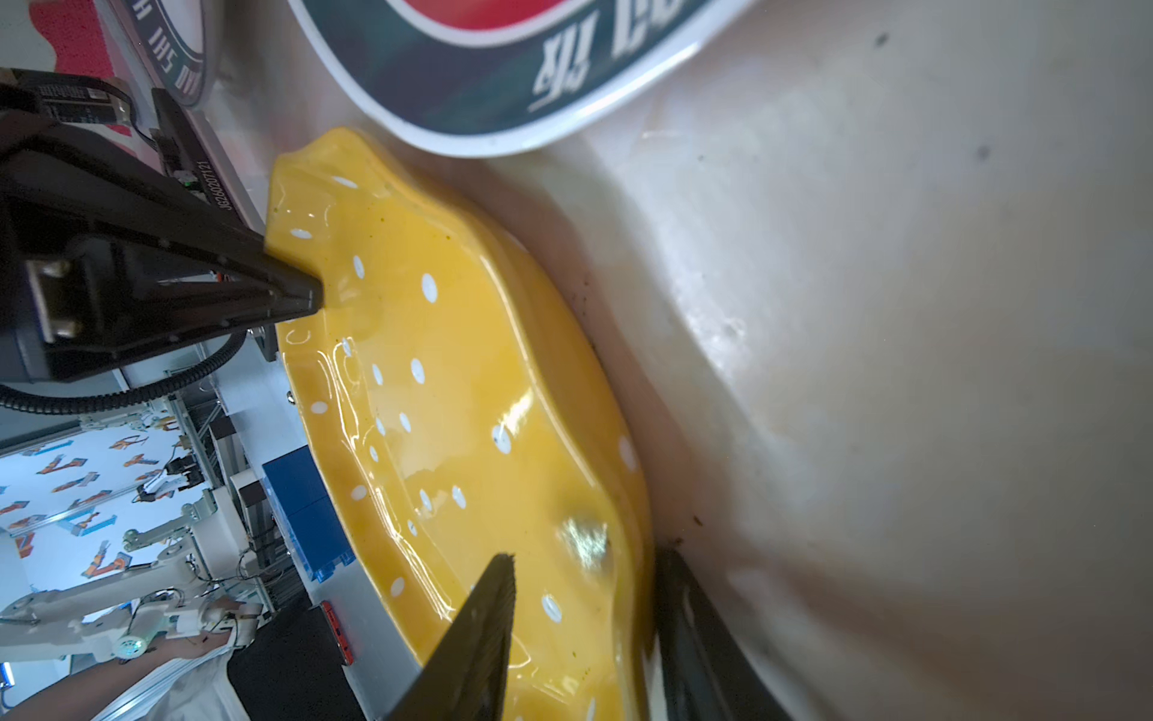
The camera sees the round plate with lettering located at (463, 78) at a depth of 7.2 centimeters.
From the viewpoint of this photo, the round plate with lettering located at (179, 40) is 19.7 centimeters away.
